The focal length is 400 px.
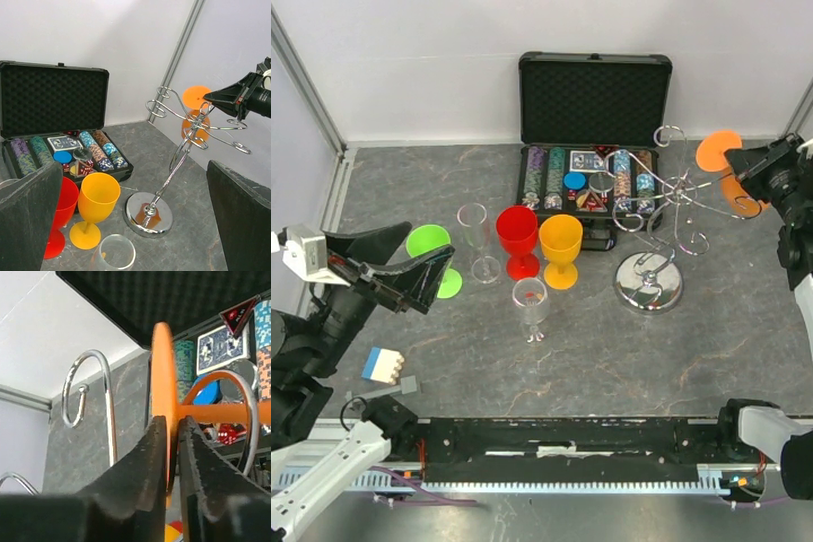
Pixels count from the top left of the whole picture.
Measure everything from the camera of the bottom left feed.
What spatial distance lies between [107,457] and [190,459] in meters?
0.713

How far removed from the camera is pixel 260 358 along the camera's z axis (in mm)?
484

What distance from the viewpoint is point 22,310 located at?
757mm

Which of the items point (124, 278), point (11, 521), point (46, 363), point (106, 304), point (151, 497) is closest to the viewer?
point (11, 521)

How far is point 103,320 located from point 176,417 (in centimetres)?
65.5

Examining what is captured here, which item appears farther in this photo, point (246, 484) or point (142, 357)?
point (142, 357)

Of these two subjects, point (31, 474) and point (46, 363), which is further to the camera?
point (31, 474)

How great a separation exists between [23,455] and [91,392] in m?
0.275

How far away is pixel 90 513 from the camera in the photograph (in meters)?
0.035

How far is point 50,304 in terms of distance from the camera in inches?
29.01

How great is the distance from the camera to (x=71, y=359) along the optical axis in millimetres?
910

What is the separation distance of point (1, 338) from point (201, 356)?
0.461 meters

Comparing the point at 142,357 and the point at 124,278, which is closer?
the point at 124,278

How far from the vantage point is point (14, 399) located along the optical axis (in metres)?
1.068

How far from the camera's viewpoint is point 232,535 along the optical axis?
0.107 feet

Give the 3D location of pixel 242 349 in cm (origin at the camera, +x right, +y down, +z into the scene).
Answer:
(14.2, -7.6, 51.6)

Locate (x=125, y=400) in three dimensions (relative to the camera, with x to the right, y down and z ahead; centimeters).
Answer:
(-1.7, -1.3, 80.8)

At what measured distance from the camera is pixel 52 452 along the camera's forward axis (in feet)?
3.243

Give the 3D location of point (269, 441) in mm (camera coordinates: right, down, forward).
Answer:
(154, 40, 451)

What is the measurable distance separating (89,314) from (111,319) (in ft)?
0.406

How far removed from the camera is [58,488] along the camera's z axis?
919mm

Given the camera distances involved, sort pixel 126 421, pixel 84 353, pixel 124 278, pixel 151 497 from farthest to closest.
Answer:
1. pixel 84 353
2. pixel 126 421
3. pixel 124 278
4. pixel 151 497

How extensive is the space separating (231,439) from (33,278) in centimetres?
42.5
